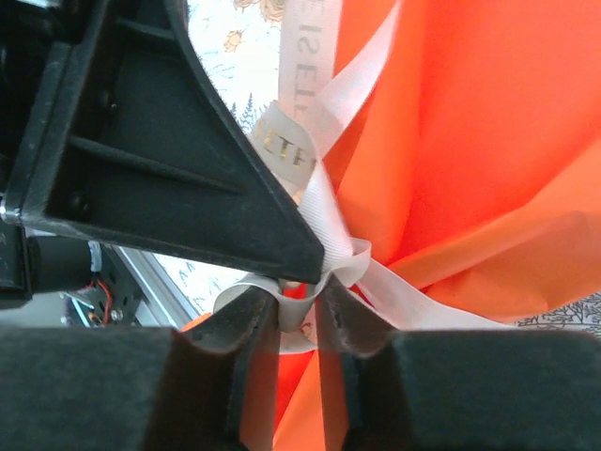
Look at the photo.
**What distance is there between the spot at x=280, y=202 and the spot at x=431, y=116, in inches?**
4.1

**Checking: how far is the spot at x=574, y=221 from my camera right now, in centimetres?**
11.9

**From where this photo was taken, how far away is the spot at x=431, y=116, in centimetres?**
17.9

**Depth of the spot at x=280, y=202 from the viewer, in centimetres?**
11.7

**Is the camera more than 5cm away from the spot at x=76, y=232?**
yes

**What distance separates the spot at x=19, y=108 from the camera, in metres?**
0.101

